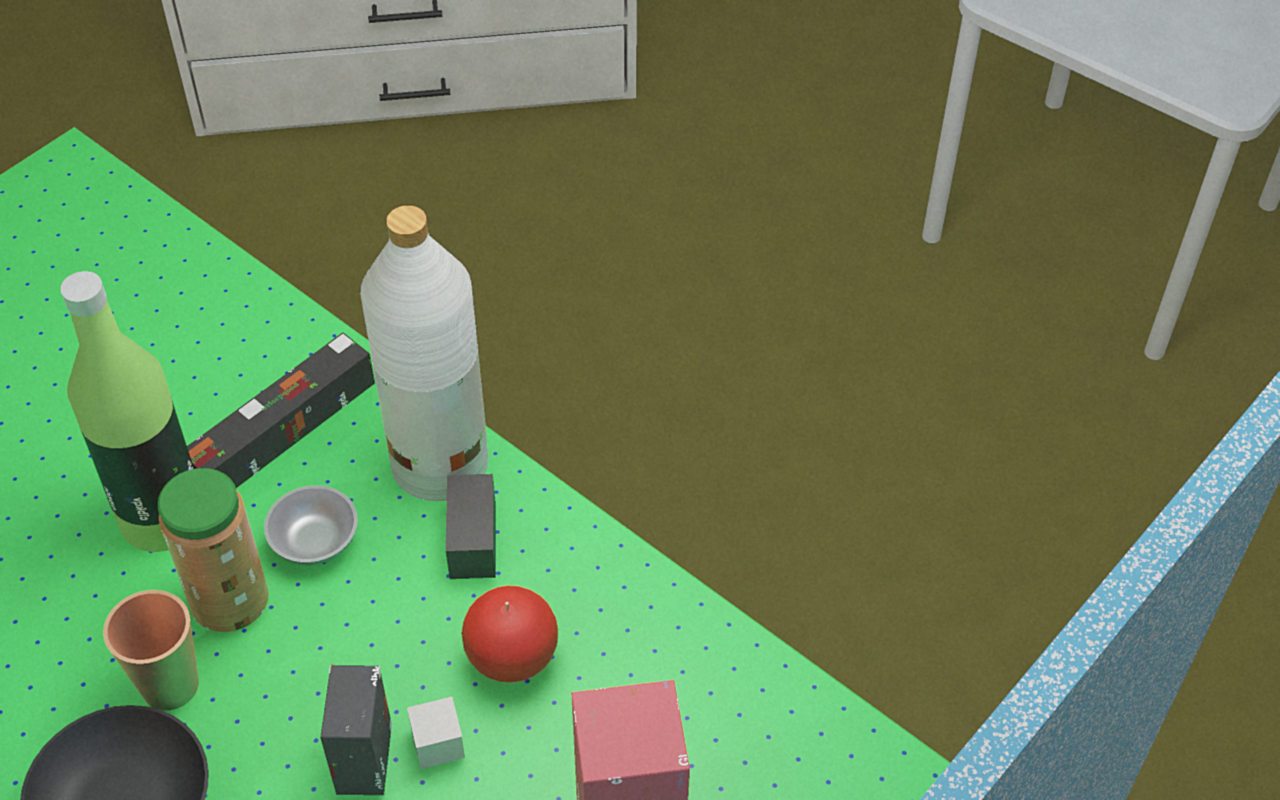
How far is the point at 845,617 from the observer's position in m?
2.36

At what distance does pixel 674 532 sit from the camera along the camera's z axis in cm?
243.7

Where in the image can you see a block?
[471,526]

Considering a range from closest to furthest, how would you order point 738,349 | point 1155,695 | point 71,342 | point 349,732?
point 1155,695, point 349,732, point 71,342, point 738,349

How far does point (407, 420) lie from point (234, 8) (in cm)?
140.1

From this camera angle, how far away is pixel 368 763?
138.1cm

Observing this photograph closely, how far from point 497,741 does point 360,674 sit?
0.14 metres

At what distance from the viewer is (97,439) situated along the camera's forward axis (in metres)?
1.44

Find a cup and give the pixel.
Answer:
(150,637)

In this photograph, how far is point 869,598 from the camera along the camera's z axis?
93.48 inches

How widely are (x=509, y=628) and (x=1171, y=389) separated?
145.9 cm

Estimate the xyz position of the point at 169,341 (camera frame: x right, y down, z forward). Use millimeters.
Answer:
(-445, -55, 1713)

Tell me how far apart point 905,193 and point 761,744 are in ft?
5.06

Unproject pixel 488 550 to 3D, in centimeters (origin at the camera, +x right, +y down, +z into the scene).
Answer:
(-12.7, 12.6, 151.7)

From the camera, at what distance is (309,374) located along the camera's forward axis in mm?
1630

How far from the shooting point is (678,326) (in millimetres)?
2664

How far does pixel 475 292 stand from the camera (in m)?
2.70

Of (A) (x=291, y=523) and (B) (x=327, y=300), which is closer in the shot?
(A) (x=291, y=523)

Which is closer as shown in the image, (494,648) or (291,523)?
(494,648)
